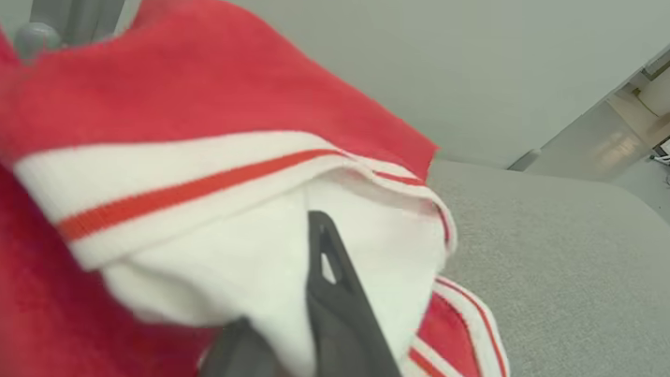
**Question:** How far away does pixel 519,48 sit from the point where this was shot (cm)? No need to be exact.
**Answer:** 77 cm.

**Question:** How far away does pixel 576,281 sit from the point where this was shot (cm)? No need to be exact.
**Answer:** 42 cm.

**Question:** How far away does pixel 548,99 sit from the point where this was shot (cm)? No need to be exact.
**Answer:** 96 cm.

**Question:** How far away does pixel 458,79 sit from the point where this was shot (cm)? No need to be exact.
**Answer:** 78 cm.

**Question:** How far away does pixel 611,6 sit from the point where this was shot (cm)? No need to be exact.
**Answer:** 78 cm.

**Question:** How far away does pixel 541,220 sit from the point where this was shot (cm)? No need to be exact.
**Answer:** 48 cm.

